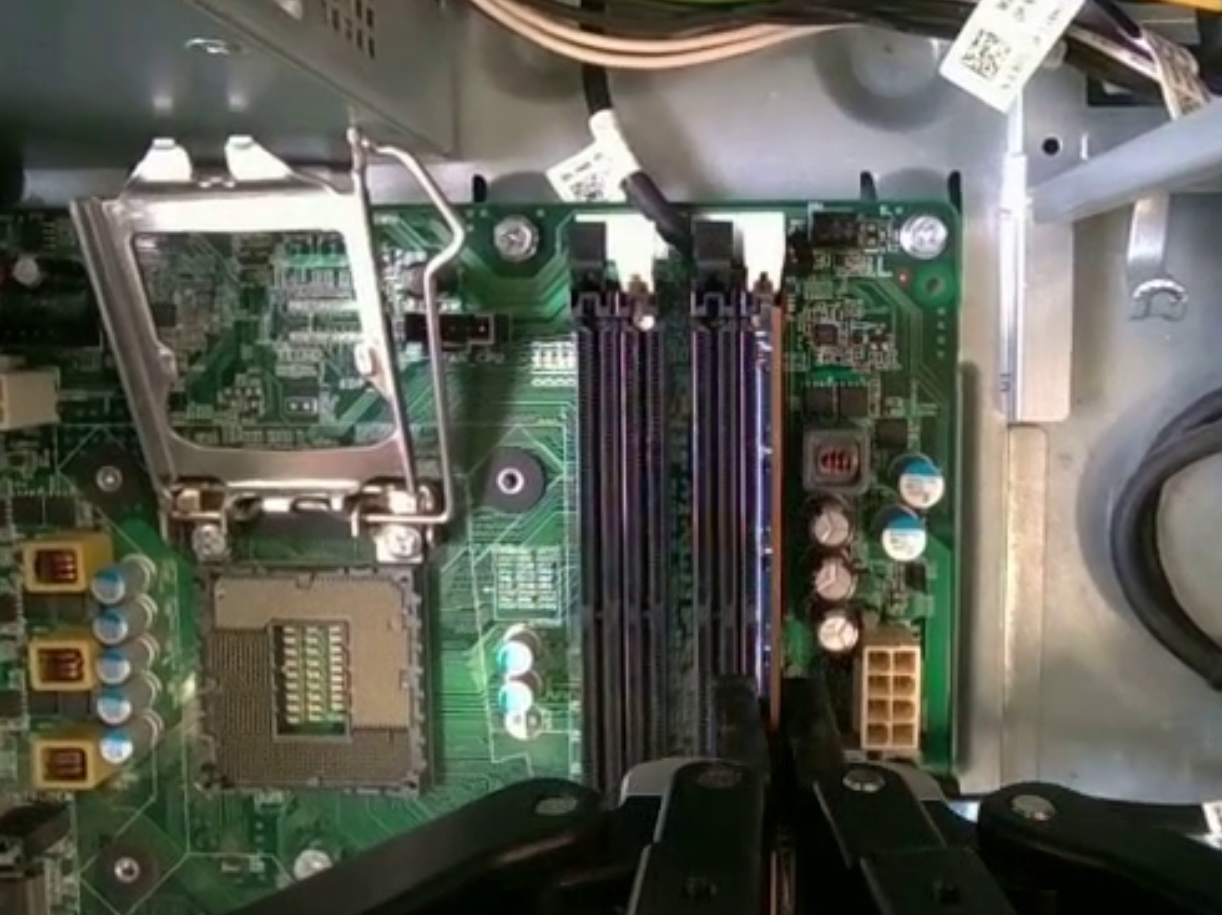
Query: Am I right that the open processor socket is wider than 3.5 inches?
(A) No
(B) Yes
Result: (A)
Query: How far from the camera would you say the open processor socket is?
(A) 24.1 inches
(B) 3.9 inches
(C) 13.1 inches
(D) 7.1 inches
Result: (D)
